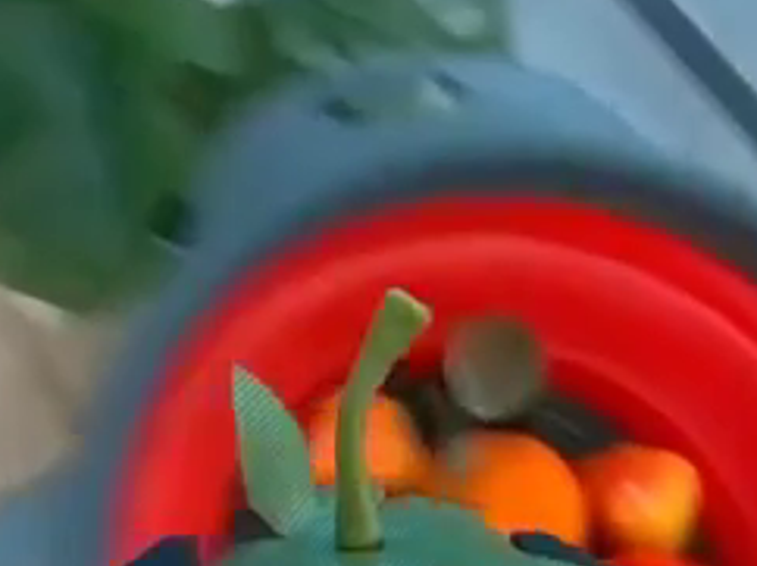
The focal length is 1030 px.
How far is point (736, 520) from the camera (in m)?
0.259
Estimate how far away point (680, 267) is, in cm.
24.8
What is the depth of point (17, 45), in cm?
26.0
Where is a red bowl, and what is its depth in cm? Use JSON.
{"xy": [683, 348], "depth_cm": 25.7}
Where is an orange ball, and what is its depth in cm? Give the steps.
Pixel: (505, 473)
Endpoints: (439, 470), (584, 495)
Size in the image = sqrt((584 - 439)^2 + (495 - 470)^2) = 147 px
True size ≈ 3.6 cm
Distance from the camera = focal length * true size / size in the image = 1030 * 3.6 / 147 = 25.2 cm
